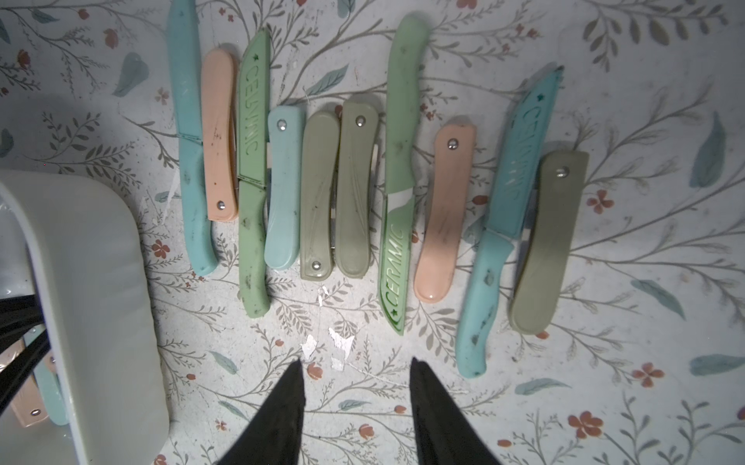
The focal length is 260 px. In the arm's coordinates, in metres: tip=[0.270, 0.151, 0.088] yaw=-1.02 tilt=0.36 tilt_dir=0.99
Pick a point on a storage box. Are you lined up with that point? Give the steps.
Storage box: pixel (92, 281)
Going straight down, the gripper lands at: (382, 294)
Gap right in the image ≈ -0.173 m
Gap up in the image ≈ 0.010 m
Image right, in the arm's axes = (cos(yaw), sin(yaw)) = (cos(-1.02), sin(-1.02)) = (0.523, -0.852)
Image up, in the arm's axes = (-sin(yaw), cos(yaw)) = (0.852, 0.523)
Move = gap right * image right + gap up * image up = -0.173 * (0.523, -0.852) + 0.010 * (0.852, 0.523) = (-0.082, 0.153) m
Goal = tip + move = (0.270, 0.151) + (-0.082, 0.153) = (0.188, 0.304) m
Length of the move = sqrt((-0.082)^2 + 0.153^2) = 0.174 m
Lined up (within 0.02 m)? 0.174 >= 0.02, so no
